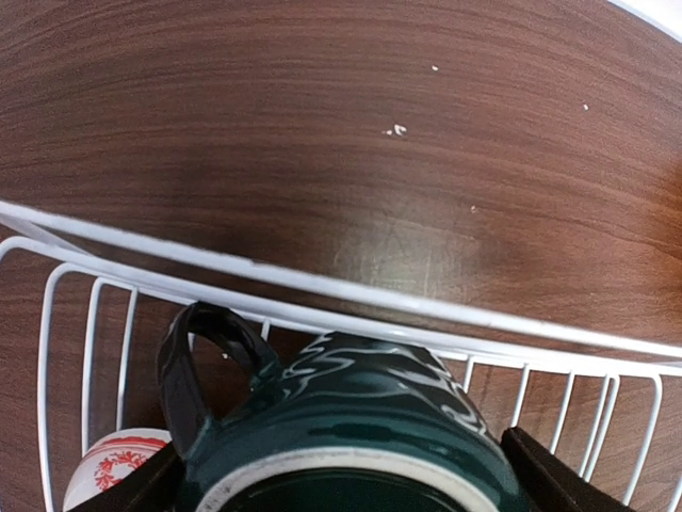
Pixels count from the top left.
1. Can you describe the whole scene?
A glossy dark green mug with a pale rim and wavy light markings is close to the camera at the bottom of the view, with dark gripper parts on either side. Around it is a white wire rack, and a white item with a red pattern peeks out at the lower left. The brown wood-grain surface behind has a few small white specks on it.
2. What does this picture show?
It shows a dark green mug over a white wire rack on a brown wood-grain surface, with part of a white item with a red pattern beside it.
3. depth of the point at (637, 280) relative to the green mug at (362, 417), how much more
12.9 cm
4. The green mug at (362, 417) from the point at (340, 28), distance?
20.1 cm
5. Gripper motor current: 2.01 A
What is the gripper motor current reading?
The gripper motor current is 2.01 A.
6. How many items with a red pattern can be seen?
Just one
